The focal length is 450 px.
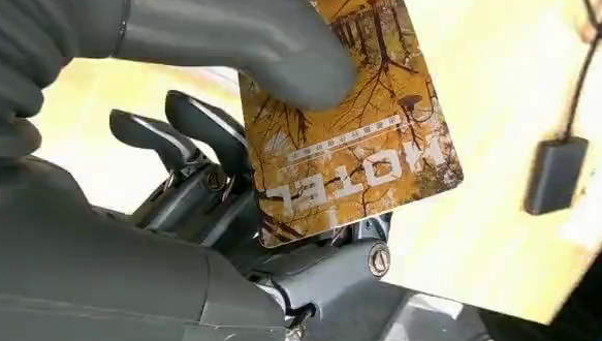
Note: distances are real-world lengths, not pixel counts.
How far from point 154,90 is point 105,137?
0.127ft

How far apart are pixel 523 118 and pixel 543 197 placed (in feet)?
0.28

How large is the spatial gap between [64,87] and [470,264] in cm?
34.7

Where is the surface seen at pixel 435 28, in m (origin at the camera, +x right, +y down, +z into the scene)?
(0.090, -0.095, 0.289)

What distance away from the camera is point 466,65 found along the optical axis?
309 millimetres

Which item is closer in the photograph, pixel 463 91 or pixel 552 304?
pixel 463 91

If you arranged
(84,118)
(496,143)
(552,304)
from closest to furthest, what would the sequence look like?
(84,118), (496,143), (552,304)

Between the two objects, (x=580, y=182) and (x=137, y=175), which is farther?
(x=580, y=182)

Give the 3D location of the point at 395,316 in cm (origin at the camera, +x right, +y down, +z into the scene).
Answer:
(33.5, 51.2, 154.9)

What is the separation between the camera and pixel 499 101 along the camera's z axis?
333 millimetres

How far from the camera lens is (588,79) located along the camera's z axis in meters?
0.35

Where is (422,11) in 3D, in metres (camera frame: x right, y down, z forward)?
(0.079, -0.103, 0.281)

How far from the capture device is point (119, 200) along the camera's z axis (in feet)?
0.94

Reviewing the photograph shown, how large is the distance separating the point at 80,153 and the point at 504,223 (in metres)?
0.34

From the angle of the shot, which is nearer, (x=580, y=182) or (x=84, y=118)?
(x=84, y=118)

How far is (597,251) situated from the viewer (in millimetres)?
475

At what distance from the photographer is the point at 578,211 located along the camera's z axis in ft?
1.42

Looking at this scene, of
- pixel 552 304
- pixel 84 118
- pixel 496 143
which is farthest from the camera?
pixel 552 304

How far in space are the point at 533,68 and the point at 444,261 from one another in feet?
0.59

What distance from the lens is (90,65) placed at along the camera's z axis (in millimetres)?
247

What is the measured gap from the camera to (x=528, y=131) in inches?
14.09

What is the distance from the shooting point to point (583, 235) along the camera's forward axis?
0.45 m

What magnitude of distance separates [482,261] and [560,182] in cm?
10.2
